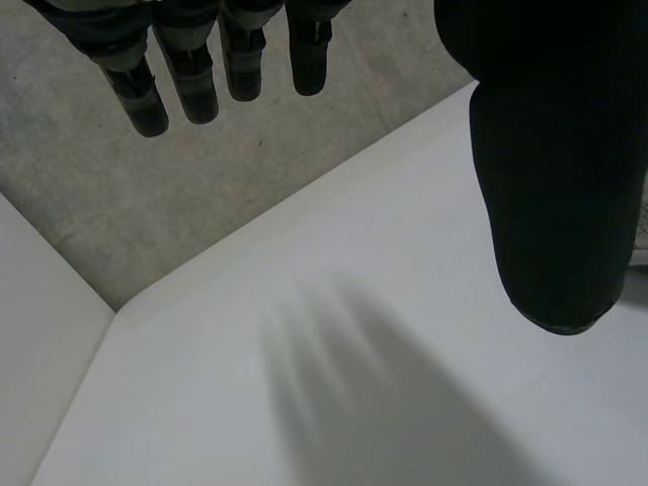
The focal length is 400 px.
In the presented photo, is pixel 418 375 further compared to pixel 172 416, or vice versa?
pixel 172 416

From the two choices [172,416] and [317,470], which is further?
[172,416]

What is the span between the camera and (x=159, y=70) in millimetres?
574

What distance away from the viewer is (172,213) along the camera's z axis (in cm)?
64.5

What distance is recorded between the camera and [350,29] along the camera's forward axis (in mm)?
625

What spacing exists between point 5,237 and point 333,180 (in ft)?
1.514

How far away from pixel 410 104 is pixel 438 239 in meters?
0.408

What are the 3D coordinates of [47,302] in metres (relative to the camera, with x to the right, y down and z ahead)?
(-0.363, 0.073, 0.515)

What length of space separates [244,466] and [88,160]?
20.76 inches

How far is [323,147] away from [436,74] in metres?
0.237

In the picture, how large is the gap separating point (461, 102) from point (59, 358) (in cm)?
68.1

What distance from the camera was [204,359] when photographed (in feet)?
1.283

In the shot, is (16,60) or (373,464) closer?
(373,464)

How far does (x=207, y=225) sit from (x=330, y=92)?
29.9 cm

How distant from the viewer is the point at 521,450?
18.3cm

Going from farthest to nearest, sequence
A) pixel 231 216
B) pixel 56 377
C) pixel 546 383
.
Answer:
pixel 231 216, pixel 56 377, pixel 546 383

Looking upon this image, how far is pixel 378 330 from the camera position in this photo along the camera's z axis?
0.987 ft

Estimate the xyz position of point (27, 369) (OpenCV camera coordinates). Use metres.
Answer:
(-0.318, 0.131, 0.421)

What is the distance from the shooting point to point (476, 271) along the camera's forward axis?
30.1cm

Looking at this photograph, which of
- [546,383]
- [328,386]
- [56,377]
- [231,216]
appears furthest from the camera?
[231,216]

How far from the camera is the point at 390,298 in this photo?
0.328m

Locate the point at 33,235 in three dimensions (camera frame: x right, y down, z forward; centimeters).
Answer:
(-42.9, -1.6, 58.0)

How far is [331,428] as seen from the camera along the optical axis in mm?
246
